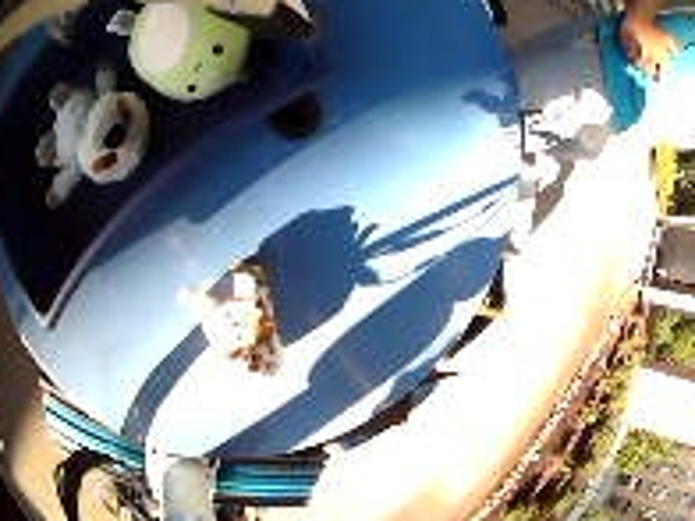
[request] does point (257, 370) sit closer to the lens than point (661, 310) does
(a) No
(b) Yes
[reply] b
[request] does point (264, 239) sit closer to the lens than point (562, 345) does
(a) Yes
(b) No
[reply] a
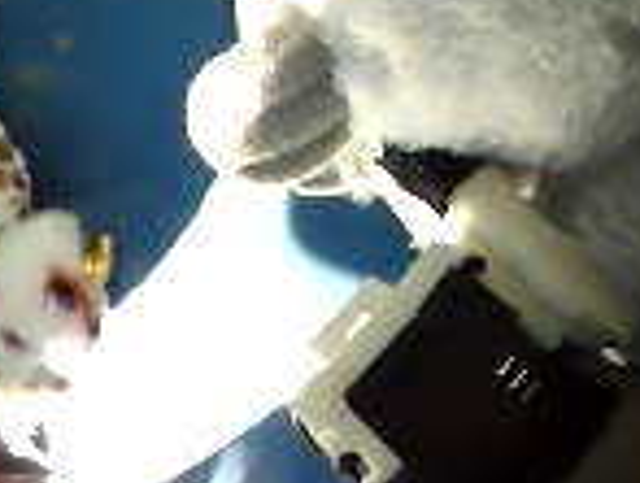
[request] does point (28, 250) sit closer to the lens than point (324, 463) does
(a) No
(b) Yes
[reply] b
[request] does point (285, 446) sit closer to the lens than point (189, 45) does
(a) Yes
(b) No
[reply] b
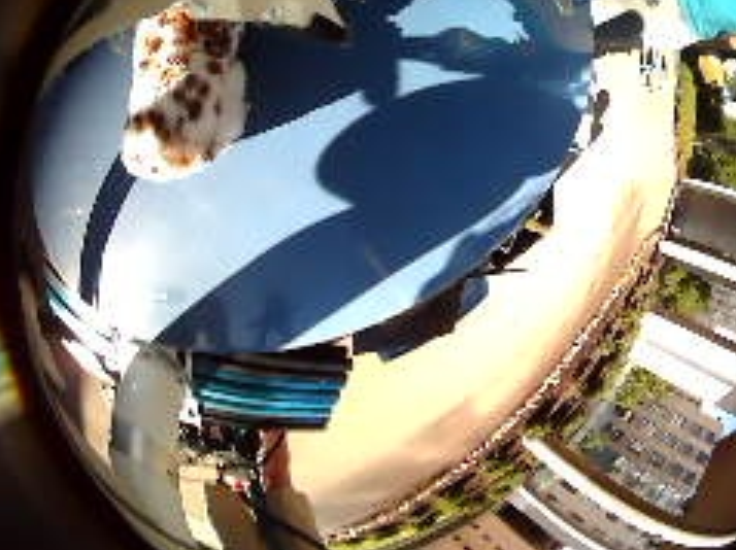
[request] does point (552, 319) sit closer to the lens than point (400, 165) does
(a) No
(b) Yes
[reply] a
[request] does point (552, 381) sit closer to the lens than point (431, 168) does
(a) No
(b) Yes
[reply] a
